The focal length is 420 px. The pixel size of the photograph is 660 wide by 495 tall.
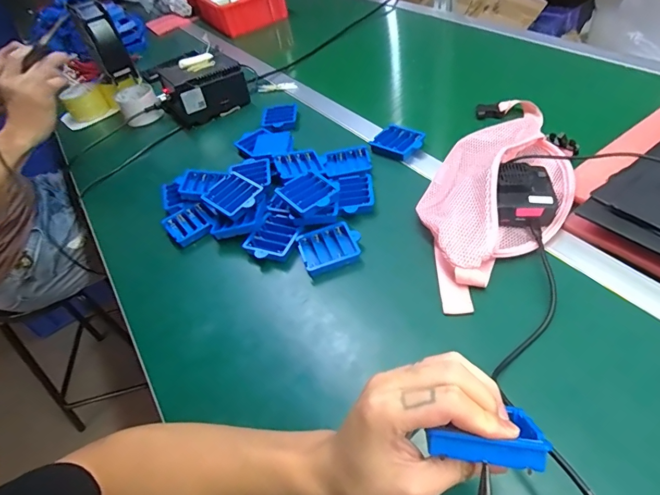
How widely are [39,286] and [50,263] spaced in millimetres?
53

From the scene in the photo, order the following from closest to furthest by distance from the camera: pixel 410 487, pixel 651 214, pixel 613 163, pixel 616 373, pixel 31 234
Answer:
pixel 410 487 < pixel 616 373 < pixel 651 214 < pixel 613 163 < pixel 31 234

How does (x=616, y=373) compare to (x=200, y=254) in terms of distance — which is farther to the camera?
(x=200, y=254)

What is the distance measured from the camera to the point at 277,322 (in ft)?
1.543

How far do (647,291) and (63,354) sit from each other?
1.763m

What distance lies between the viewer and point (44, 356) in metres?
1.511

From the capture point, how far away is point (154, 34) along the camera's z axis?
4.128 feet

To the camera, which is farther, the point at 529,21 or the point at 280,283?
the point at 529,21

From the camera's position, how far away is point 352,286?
0.499m

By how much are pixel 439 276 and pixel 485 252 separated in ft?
0.183

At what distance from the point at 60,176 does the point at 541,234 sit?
1.068m

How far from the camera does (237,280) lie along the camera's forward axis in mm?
520

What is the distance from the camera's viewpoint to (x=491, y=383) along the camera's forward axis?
257 millimetres

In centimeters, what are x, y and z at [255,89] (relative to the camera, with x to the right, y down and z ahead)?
(-15.7, -33.3, 87.9)

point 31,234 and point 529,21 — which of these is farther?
point 529,21

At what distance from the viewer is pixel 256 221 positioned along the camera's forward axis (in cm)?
55.4

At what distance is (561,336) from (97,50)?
0.932 metres

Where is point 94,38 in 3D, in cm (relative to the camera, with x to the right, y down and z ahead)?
(-44.9, -39.7, 79.3)

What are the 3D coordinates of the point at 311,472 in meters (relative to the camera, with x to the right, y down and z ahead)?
(-0.012, 0.151, 0.280)

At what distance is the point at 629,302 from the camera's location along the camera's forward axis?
16.64 inches

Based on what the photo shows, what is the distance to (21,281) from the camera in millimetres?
851

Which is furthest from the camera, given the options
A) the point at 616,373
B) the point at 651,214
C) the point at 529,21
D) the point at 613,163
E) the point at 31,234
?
the point at 529,21

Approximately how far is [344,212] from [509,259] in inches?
8.33
